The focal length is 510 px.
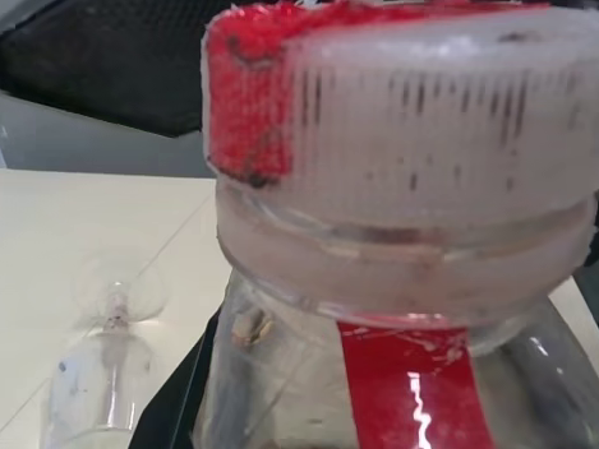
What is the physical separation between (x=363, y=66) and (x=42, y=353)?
0.39 m

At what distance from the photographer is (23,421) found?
0.32 meters

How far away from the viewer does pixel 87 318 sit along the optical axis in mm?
401

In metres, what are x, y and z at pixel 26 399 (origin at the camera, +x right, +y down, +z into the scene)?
(-0.182, 0.118, 0.336)

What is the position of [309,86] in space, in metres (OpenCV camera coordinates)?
(0.001, -0.017, 0.062)

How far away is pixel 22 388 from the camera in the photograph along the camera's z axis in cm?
34.5

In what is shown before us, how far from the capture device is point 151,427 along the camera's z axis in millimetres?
66

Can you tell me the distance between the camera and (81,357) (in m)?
0.33

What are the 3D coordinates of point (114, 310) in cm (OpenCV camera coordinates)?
(-14.7, 6.9, 40.5)

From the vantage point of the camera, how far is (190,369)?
0.07m

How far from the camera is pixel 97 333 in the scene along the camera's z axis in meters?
0.38

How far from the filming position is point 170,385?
0.241ft

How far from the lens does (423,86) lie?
0.06 metres
